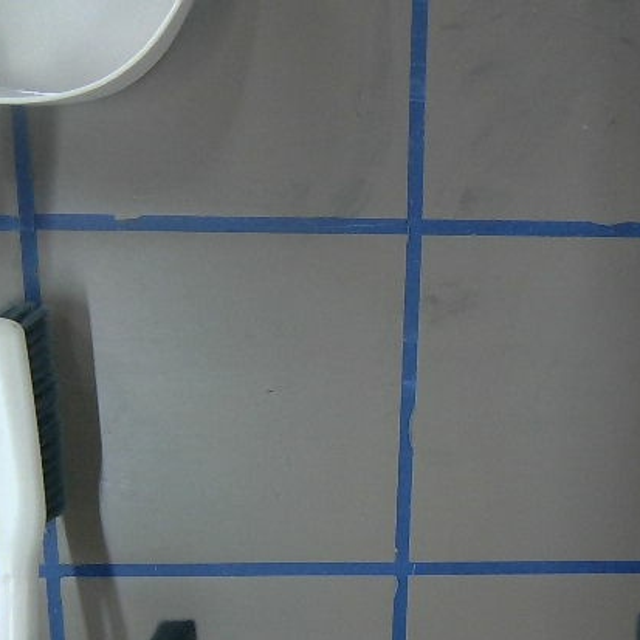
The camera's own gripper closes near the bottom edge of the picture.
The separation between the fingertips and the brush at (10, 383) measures 33.9 cm.
